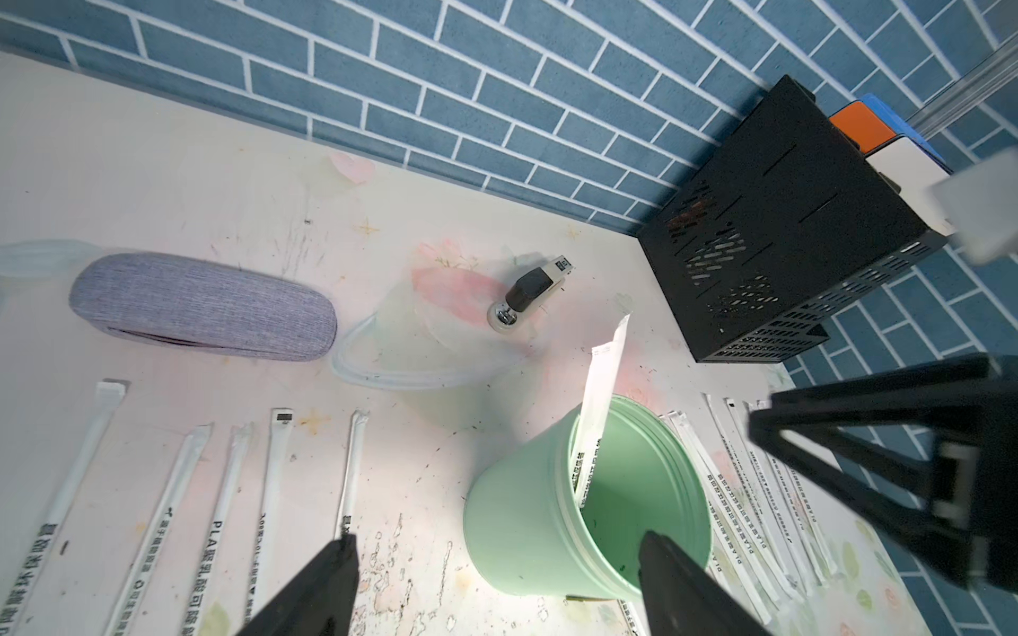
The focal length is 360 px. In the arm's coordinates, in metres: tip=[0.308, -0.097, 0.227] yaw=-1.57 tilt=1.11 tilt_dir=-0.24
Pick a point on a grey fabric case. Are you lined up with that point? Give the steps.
Grey fabric case: at (202, 308)
Where the gripper would land, going straight down: (366, 575)
Offset right in the picture ≈ -0.150 m
Offset up in the picture ≈ 0.152 m
Picture right, in the arm's axes = (cos(yaw), sin(yaw)) = (cos(-1.57), sin(-1.57)) = (0.001, -1.000)
Picture up, in the arm's axes = (-sin(yaw), cos(yaw)) = (1.000, 0.001)
Move = offset right × picture right + offset up × picture up = -0.150 × (0.001, -1.000) + 0.152 × (1.000, 0.001) = (0.152, 0.150) m
Target = tip + move = (0.308, -0.097) + (0.152, 0.150) = (0.460, 0.053) m
Length of the move = √(0.152² + 0.150²) = 0.214 m
Lined up (within 0.02 m)? 0.214 ≥ 0.02, so no
